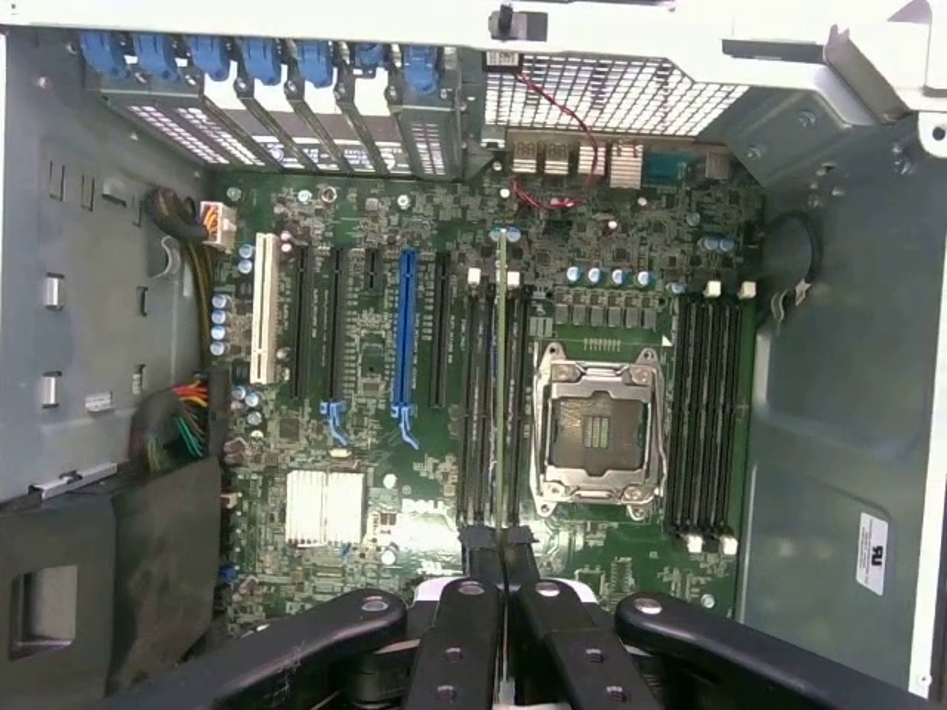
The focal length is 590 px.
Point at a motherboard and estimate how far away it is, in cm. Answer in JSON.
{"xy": [455, 355], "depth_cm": 34.4}
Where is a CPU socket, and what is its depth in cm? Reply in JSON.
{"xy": [597, 410], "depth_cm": 34.3}
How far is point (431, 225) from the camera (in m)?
0.342
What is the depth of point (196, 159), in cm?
31.9
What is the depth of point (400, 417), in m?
0.341
